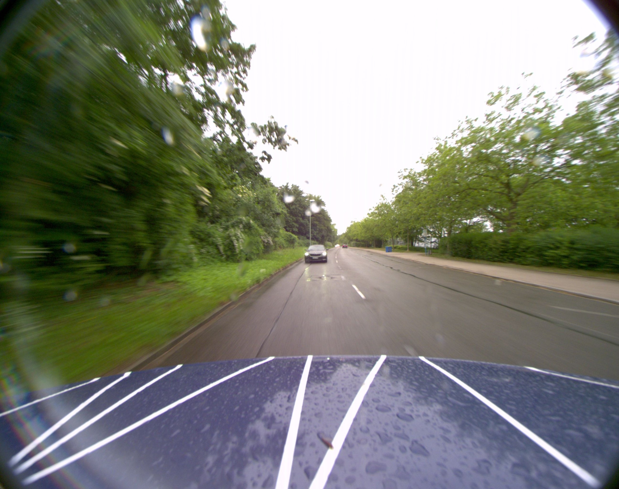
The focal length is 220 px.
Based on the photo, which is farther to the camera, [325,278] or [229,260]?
[229,260]

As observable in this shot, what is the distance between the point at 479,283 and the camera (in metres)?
9.83

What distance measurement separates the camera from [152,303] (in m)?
5.07

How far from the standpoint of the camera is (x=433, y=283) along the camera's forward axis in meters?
9.48

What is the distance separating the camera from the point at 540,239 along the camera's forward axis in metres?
13.5

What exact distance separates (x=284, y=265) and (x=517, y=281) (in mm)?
12136

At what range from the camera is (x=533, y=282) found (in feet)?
31.8

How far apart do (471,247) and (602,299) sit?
14.8 m

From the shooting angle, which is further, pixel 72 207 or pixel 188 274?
pixel 188 274

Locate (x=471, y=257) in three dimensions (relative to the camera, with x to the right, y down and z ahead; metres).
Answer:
(15.18, 1.02, 20.54)

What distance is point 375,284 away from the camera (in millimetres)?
9252

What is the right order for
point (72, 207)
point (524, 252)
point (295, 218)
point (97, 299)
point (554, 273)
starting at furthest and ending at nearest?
point (295, 218) → point (524, 252) → point (554, 273) → point (97, 299) → point (72, 207)

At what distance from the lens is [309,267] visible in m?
15.4

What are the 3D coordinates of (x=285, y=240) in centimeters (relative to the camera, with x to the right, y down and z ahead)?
(-434, -113, 3697)

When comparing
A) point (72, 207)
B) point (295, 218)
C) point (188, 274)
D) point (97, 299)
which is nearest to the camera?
point (72, 207)

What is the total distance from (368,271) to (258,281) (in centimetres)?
751

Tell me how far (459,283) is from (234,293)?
9.62 m

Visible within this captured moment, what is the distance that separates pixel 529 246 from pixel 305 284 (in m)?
14.7

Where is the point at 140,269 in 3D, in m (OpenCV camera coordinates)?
(-4.81, 0.63, 6.14)

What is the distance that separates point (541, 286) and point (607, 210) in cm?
2209

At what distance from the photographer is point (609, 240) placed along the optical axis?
9760 mm

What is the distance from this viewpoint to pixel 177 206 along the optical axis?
5908 millimetres

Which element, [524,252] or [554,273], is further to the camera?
[524,252]
